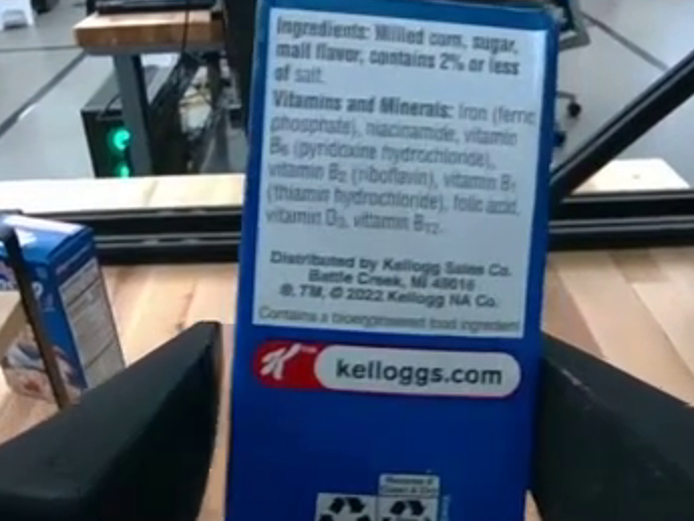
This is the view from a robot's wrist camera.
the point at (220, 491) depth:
38 centimeters
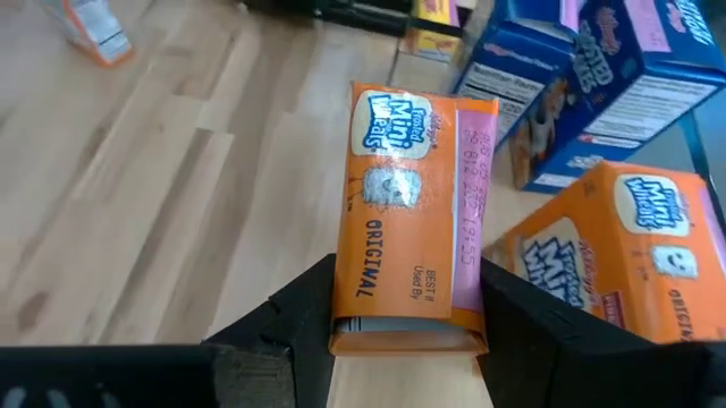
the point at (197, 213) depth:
38 centimeters
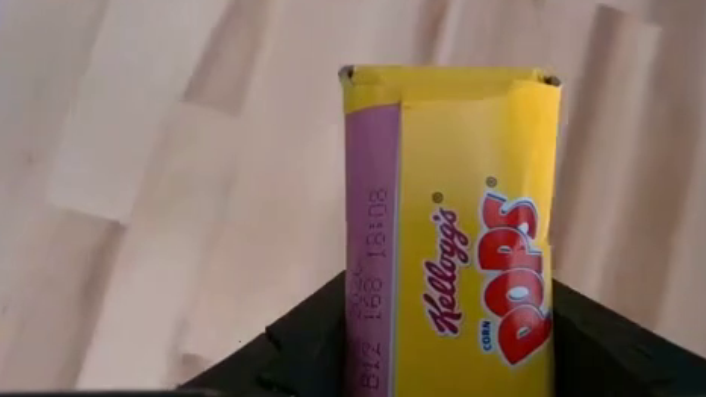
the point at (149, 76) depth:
27 centimeters
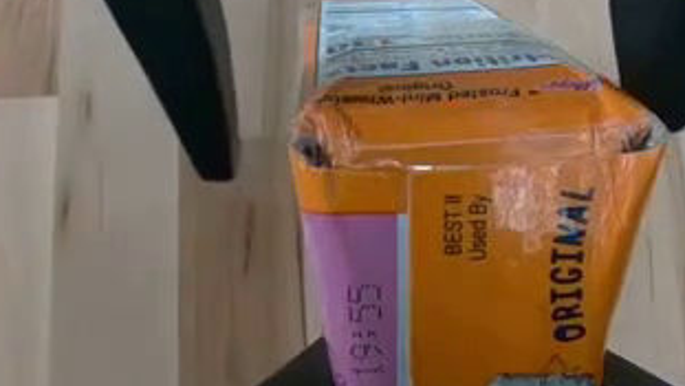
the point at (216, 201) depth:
26 centimeters
